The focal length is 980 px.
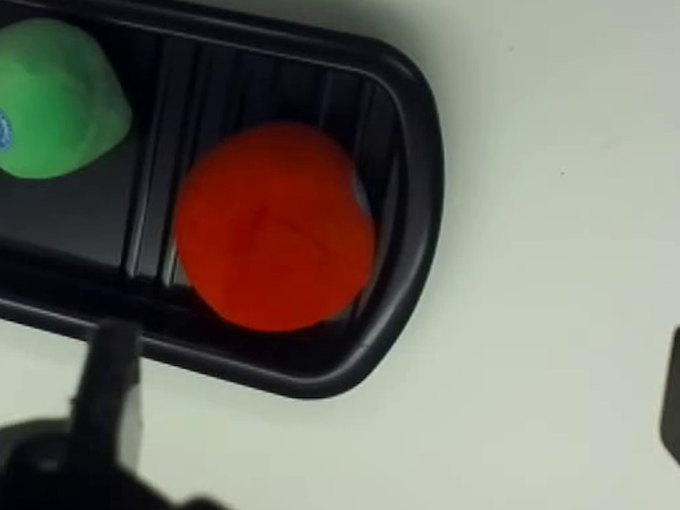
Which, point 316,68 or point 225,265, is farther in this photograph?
point 316,68

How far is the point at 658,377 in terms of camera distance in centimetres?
42.4

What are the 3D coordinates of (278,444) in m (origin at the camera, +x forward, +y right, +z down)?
(0.452, -0.029, 0.087)

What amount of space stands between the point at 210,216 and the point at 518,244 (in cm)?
13.5

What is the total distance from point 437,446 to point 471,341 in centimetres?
5.2

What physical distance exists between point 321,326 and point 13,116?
0.520ft

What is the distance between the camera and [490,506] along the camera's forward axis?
0.448 m

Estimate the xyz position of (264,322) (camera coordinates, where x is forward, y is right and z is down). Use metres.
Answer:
(0.378, -0.030, 0.026)

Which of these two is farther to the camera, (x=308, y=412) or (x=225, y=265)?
(x=308, y=412)

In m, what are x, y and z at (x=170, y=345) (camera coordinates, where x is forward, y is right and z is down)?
(0.419, -0.074, 0.039)

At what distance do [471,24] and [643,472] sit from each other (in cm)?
20.2

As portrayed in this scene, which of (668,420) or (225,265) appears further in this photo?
(225,265)

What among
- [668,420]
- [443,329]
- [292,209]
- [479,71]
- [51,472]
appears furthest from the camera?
[443,329]

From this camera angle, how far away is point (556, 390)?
431 mm

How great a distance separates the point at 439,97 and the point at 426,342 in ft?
0.346

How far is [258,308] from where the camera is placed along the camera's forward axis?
1.209ft

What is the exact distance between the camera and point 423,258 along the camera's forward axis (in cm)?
39.4

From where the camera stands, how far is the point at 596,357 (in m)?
0.425

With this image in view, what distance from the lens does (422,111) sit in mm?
377

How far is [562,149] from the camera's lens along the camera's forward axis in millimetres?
404

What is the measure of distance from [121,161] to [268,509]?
17.7 centimetres

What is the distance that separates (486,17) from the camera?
1.293 ft

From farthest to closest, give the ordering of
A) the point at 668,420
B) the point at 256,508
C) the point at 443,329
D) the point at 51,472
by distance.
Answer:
the point at 256,508 > the point at 443,329 > the point at 668,420 > the point at 51,472
